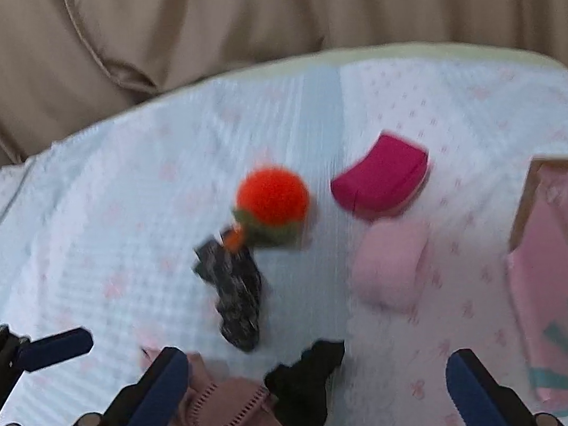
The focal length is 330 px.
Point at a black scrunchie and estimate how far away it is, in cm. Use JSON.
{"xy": [307, 390], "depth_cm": 20.8}
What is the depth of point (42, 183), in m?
0.611
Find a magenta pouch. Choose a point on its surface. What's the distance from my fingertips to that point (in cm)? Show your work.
Where the fingertips would meet: pixel (316, 349), depth ≈ 12.9 cm
Magenta pouch: pixel (380, 182), depth ≈ 30.3 cm
Ahead = object depth − fingertip depth = 30.3 − 12.9 = 17.4 cm
Right of the fingertips ≈ 6.3 cm
Down from the fingertips ≈ -11.0 cm
Total distance = √(ahead² + right² + down²) = √(17.4² + 6.3² + (-11.0)²) = 21.5 cm
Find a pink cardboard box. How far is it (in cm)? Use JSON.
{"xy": [543, 282], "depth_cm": 19.0}
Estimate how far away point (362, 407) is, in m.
0.220
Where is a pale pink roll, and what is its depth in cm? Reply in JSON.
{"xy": [392, 263], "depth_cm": 24.3}
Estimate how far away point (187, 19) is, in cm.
57.5
